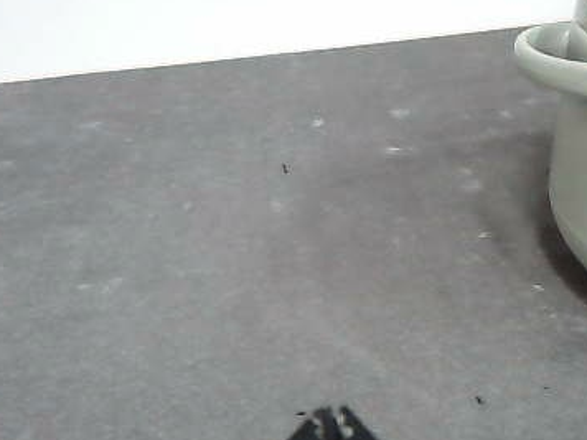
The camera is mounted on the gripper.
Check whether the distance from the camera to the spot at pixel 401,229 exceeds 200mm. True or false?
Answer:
true
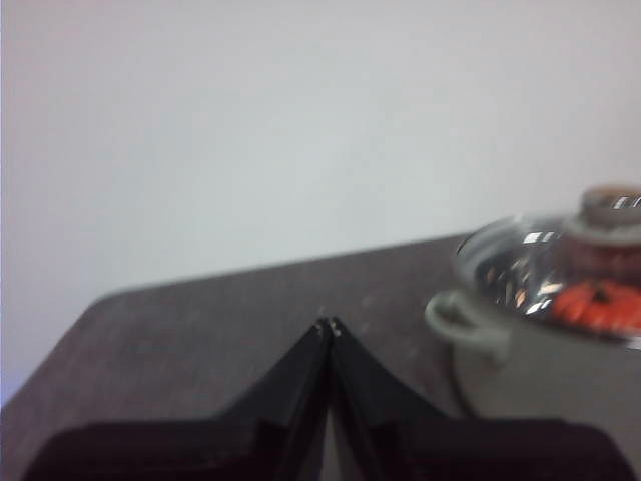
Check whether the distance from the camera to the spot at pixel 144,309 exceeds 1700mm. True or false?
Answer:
false
